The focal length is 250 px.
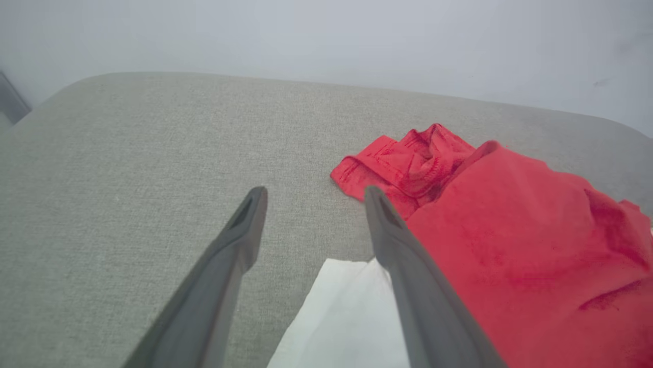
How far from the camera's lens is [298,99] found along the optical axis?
0.36 metres

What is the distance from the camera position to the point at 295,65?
542mm

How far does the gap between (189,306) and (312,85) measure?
15.60 inches

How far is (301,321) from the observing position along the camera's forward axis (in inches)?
6.66

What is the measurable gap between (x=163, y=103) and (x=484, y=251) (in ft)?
1.26

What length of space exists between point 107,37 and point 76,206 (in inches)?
18.67

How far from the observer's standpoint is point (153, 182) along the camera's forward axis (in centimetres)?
22.8

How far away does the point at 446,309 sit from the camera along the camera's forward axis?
57mm

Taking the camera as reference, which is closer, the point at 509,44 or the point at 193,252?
the point at 193,252

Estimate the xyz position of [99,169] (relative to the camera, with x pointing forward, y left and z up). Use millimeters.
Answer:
(233, 215, 7)

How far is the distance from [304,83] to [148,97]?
22.4 cm

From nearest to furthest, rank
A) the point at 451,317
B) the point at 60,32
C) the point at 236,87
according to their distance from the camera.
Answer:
the point at 451,317
the point at 236,87
the point at 60,32

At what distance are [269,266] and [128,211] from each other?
0.13 meters

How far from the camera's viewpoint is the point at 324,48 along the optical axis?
1.704 feet

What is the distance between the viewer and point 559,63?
55.2 centimetres

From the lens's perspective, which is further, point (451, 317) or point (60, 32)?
point (60, 32)

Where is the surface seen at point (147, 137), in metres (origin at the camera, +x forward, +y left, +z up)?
(0.269, 0.192, 0.043)

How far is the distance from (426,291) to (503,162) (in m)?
0.17

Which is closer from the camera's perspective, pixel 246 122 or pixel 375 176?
pixel 375 176

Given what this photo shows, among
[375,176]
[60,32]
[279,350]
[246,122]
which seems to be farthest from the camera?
[60,32]

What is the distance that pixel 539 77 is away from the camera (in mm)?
578

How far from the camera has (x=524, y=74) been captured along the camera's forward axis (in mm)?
571

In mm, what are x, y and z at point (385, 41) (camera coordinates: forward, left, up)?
(514, -131, 281)
